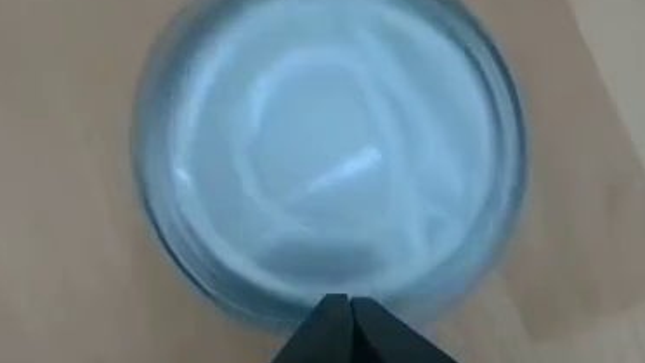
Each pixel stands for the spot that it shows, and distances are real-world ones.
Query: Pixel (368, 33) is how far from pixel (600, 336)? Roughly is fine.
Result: The straight-line distance between pixel (600, 336) and pixel (368, 33) is 10 cm.
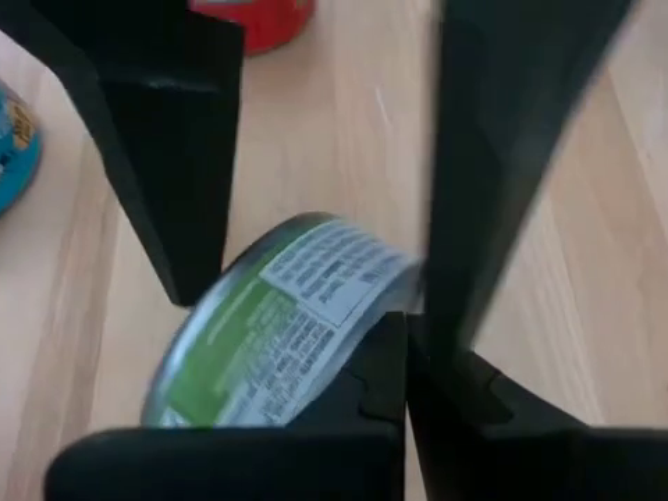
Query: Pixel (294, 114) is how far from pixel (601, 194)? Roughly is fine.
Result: The straight-line distance between pixel (601, 194) and pixel (294, 114) is 15 cm.
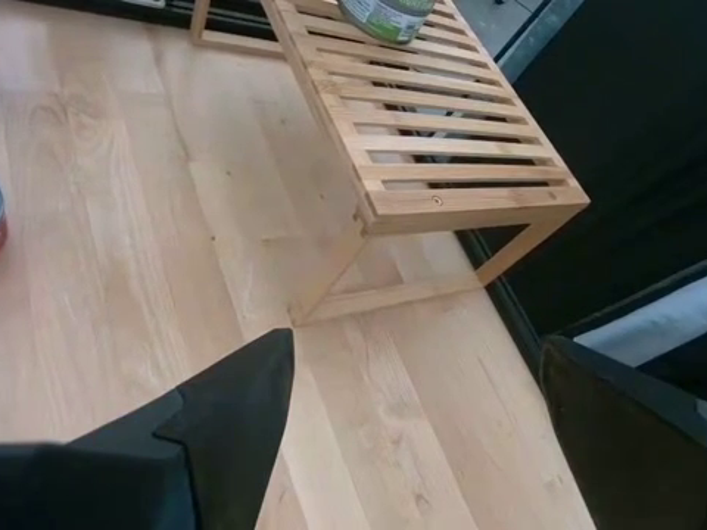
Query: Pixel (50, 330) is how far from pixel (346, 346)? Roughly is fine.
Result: The straight-line distance between pixel (346, 346) and pixel (50, 330) is 23 cm.
